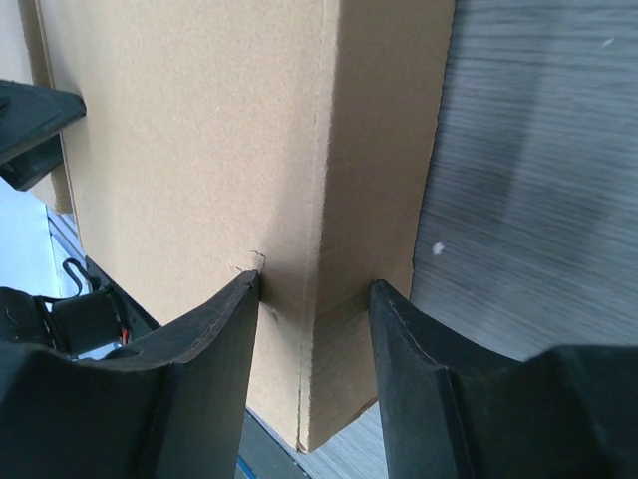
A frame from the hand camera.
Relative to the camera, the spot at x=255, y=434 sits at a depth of 0.30m.
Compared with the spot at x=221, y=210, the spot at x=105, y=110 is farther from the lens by 0.06m.
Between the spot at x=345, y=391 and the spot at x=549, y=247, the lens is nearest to the spot at x=549, y=247.
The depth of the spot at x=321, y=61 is 0.11m.
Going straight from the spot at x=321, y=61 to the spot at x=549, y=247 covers 0.09m.
